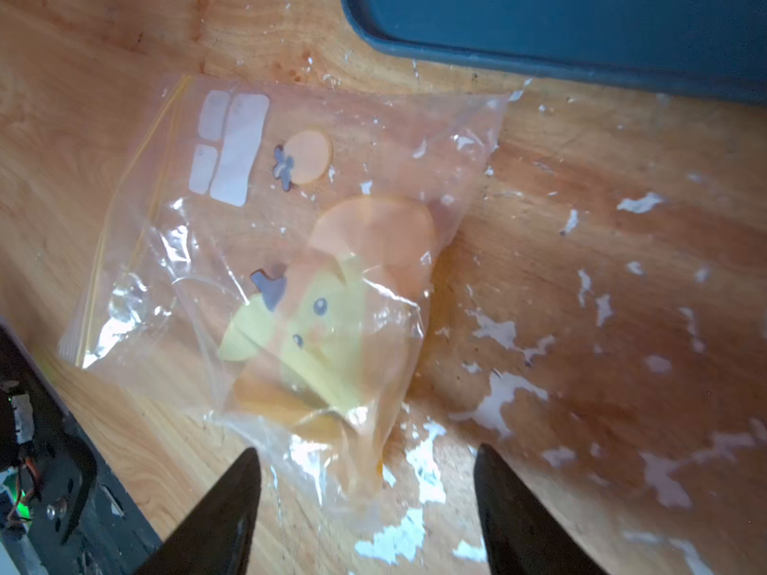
Up or down from the gripper's aim in the wrist cam: how far to the blue tray at <678, 61>? Roughly is fine. up: 10 cm
Relative to the hand, does the blue tray at <678, 61> fall on the left or right? right
What's the approach distance from the fingertips to the blue tray at <678, 61>? Roughly is fine. approx. 6 cm
